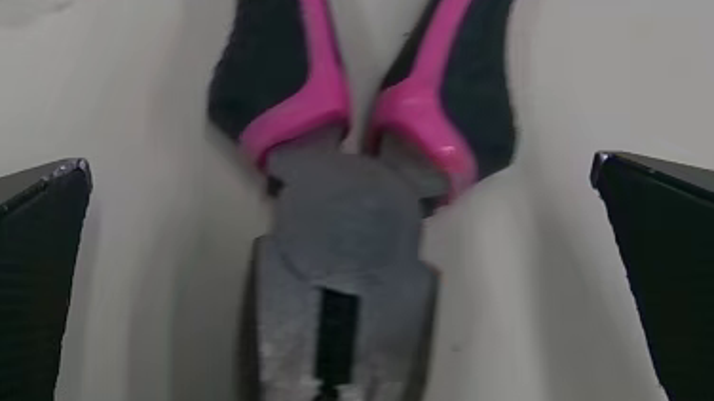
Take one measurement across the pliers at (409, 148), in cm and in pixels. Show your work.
Physical size: about 4.3 cm
Endpoints: (231, 138), (512, 154)
Apparent size = sqrt((512 - 231)^2 + (154 - 138)^2) = 281 px
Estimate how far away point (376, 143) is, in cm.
11.7
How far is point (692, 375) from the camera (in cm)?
8.0
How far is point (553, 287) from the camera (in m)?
0.118
